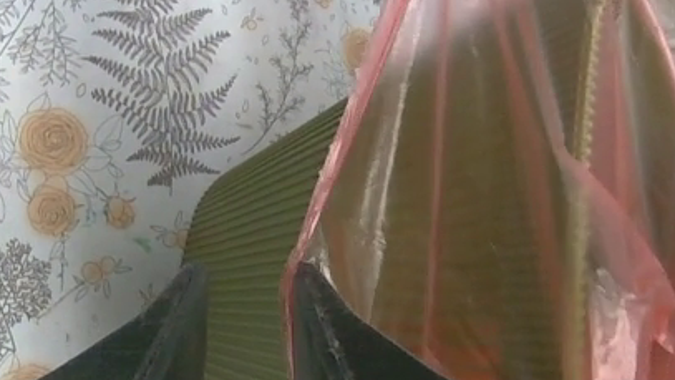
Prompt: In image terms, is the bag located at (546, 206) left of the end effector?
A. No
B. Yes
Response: A

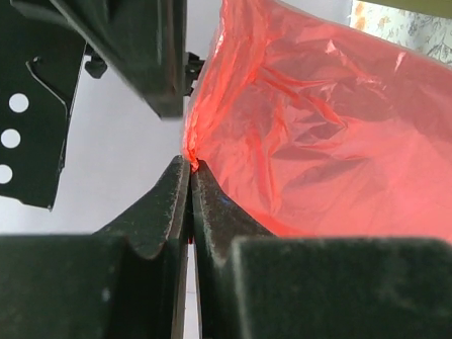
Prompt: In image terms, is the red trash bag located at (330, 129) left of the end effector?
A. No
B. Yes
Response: A

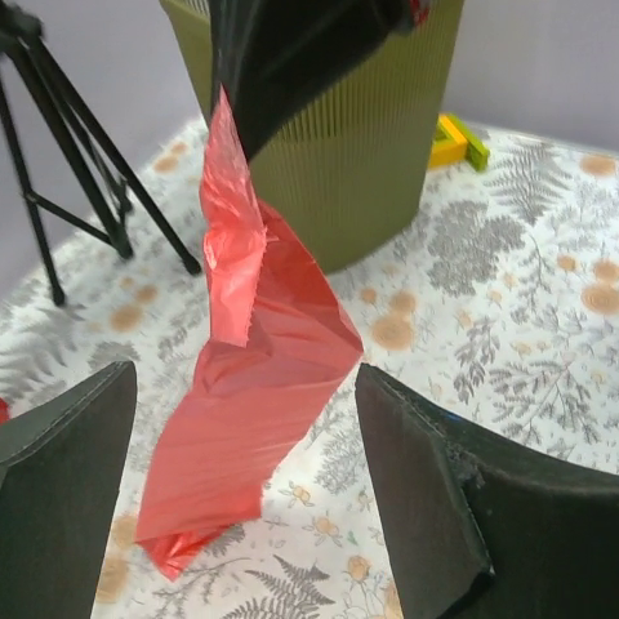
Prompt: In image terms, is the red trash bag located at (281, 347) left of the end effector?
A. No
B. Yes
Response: A

